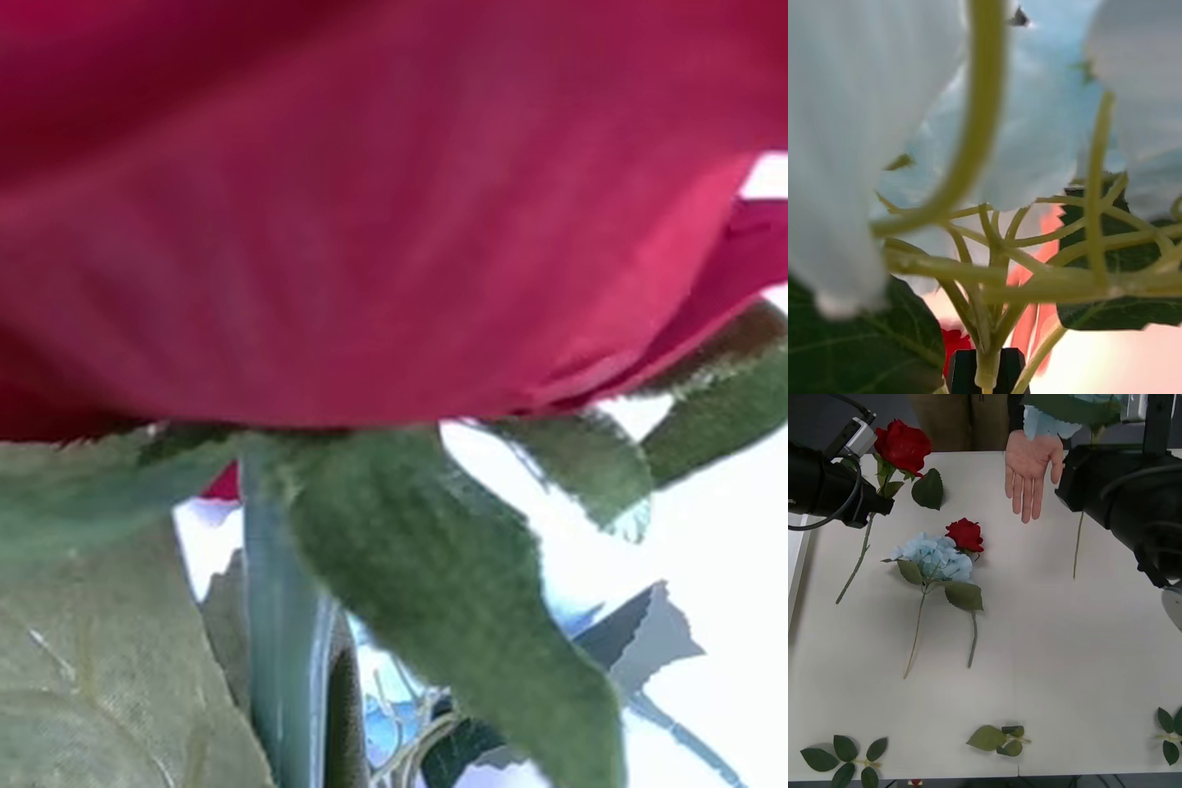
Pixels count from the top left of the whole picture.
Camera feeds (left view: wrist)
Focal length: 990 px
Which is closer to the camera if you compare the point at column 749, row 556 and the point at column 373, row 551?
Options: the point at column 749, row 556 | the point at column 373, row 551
the point at column 373, row 551

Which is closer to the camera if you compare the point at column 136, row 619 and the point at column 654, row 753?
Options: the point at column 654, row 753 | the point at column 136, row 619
the point at column 136, row 619

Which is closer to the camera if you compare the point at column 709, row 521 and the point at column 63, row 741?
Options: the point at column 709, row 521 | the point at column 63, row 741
the point at column 63, row 741

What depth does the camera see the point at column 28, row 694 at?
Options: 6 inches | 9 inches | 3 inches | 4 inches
3 inches

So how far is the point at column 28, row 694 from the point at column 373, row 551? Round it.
1 inch

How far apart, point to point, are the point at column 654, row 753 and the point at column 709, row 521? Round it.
4 inches

